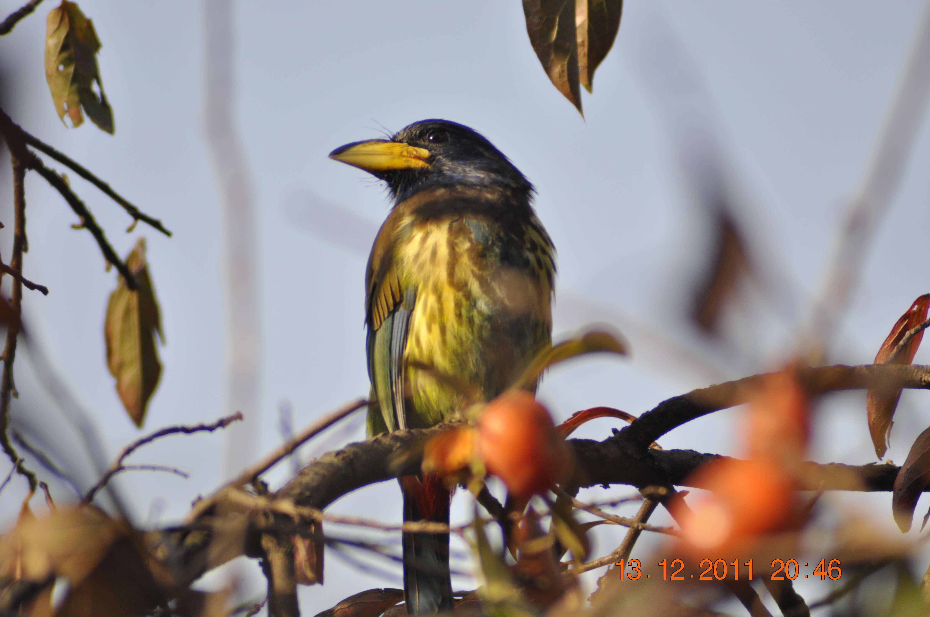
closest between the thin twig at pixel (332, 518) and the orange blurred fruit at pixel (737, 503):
The orange blurred fruit
